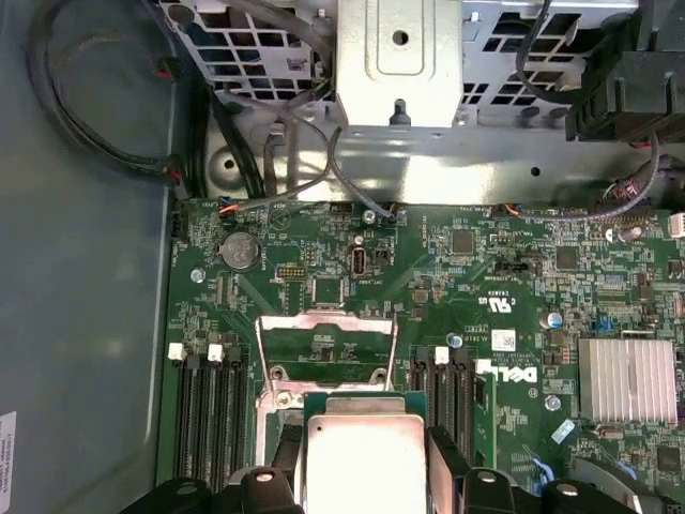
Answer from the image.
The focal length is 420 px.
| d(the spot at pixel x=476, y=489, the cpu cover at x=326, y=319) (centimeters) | 10 |
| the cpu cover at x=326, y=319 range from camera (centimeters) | 18 |
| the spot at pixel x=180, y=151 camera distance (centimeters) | 25 |
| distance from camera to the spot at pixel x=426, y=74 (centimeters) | 16 |
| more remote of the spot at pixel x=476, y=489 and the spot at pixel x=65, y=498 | spot at pixel x=65, y=498 |
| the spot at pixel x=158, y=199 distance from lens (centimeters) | 23 |
